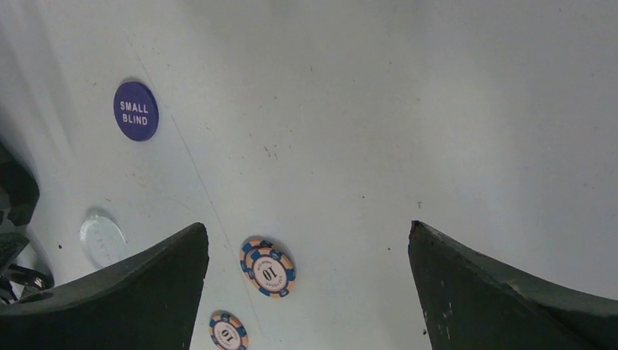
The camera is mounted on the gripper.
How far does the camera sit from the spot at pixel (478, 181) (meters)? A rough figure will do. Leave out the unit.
0.20

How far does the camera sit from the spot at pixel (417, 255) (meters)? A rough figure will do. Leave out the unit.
0.14

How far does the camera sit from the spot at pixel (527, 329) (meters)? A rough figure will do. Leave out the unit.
0.07

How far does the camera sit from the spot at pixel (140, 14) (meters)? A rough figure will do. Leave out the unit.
0.27

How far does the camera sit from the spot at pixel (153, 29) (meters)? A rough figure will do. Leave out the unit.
0.27

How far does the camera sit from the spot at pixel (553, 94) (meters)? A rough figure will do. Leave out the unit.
0.17

